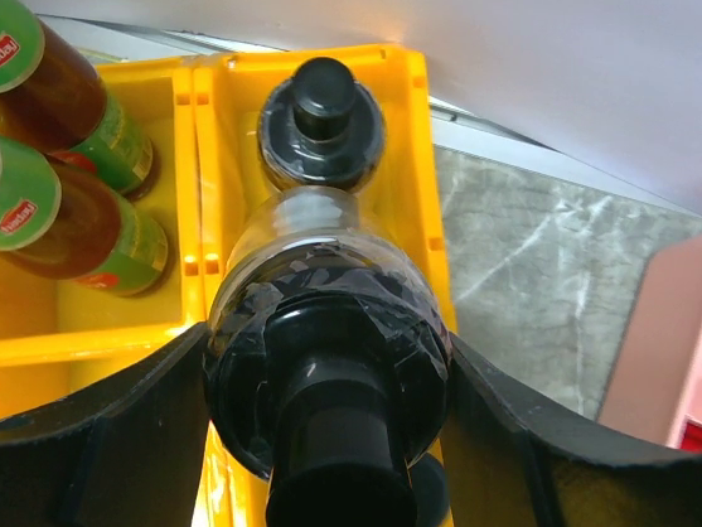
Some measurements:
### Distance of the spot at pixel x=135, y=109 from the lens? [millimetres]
about 311 mm

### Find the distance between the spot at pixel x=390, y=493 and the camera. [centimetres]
about 8.3 cm

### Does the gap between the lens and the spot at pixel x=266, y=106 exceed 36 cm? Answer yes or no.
no

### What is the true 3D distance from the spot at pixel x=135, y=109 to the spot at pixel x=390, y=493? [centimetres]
about 30.2 cm

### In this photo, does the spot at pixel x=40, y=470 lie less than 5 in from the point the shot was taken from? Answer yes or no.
yes

